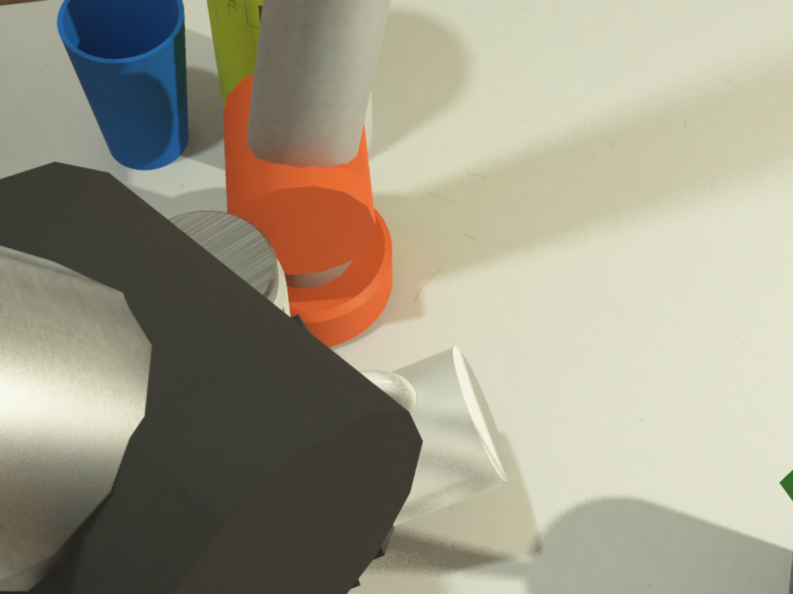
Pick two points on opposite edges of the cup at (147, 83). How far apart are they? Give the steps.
Actual size ≈ 5.8 cm
Endpoints: (81, 85), (185, 82)
Size in pixels = √((185 - 81)² + (85 - 82)²) = 104 px
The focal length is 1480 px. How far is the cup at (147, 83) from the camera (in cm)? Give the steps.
Distance from the camera = focal length × actual size / size in pixels = 1480 × 5.8 / 104 = 82.5 cm
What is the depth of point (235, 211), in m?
0.721
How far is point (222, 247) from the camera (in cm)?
68.9
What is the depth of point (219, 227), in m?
0.696
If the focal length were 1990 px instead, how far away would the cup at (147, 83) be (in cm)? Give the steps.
Distance from the camera = focal length × actual size / size in pixels = 1990 × 5.8 / 104 = 111.0 cm
